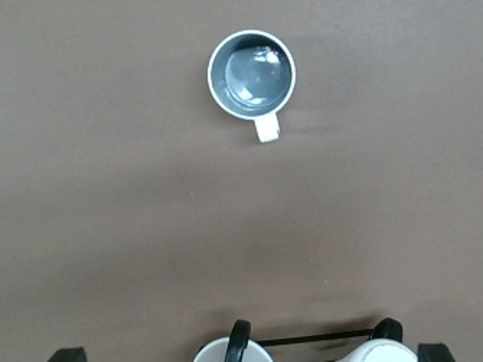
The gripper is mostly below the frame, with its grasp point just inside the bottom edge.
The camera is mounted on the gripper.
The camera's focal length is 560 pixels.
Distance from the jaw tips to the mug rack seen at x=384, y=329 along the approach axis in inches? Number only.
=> 15.5
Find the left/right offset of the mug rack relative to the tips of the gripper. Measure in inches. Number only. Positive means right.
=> +4.4
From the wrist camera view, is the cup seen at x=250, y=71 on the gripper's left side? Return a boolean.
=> True
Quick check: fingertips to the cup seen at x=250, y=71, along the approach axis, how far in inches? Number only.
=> 17.2
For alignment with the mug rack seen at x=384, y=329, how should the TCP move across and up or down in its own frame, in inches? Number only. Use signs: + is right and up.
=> [+4.4, -6.7]
